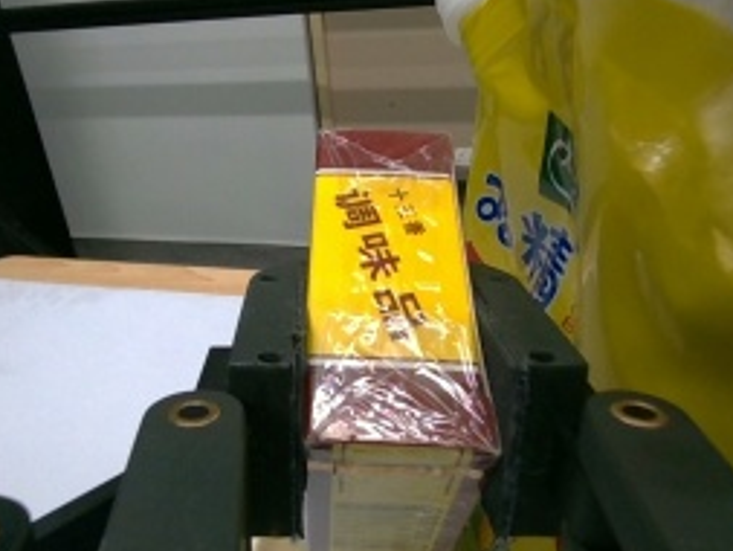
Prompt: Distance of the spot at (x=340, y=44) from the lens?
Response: Close to 129.6 centimeters.

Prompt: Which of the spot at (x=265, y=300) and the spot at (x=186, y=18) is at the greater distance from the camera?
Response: The farther one is the spot at (x=186, y=18).

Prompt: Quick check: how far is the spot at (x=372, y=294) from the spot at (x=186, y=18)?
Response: About 103.1 centimeters.

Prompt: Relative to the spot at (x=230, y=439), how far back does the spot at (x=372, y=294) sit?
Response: Just about 2.7 centimeters.

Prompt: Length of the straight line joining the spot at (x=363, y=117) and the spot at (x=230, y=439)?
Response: It's about 135.1 centimeters.

